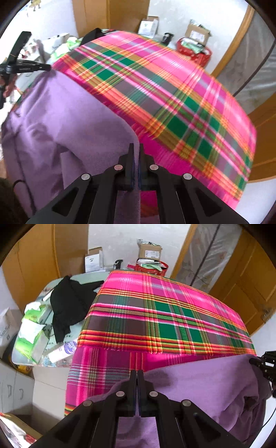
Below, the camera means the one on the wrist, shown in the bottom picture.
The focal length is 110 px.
distance from camera to the spot at pixel 144,325? Give it in meters.
0.204

Tell me the distance from the viewpoint to the purple cloth at 198,384. Give it in meters.
0.145

Please compare the spot at pixel 185,329 and the spot at pixel 140,261 and say which is nearer to the camera.
spot at pixel 185,329

In terms of distance from the camera, does the spot at pixel 135,396 exceed the spot at pixel 57,394? True or false?
False.

The spot at pixel 114,354 vs the spot at pixel 191,285: is the first one nearer the camera? True or false?
True.

how far between the spot at pixel 191,285 and the purple cloth at 198,384
Give it in meters.
1.664

